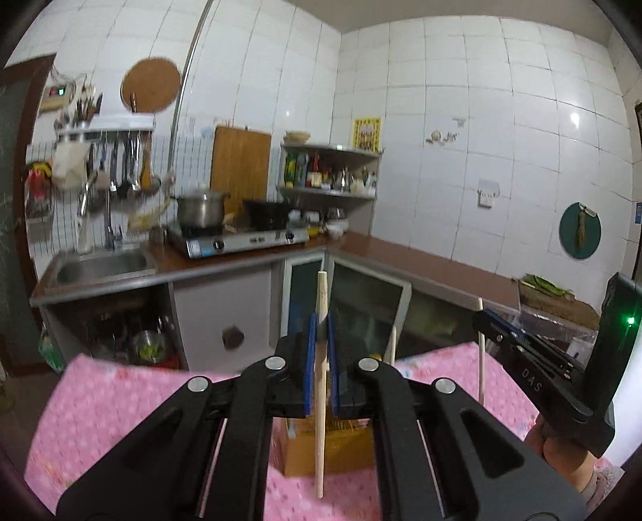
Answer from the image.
the depth at the steel pot @ (201, 209)?

roughly 102.3 centimetres

Estimate the camera's range to the brown cardboard box @ (329, 453).

roughly 22.3 centimetres

Check which of the wall rack @ (120, 160) and the pale wooden chopstick @ (321, 401) is farther from the camera.

the wall rack

What's the distance from my viewpoint to the L-shaped kitchen counter @ (401, 257)?

roughly 142.1 centimetres

distance from camera to the gas stove @ (241, 241)?

roughly 110.0 centimetres

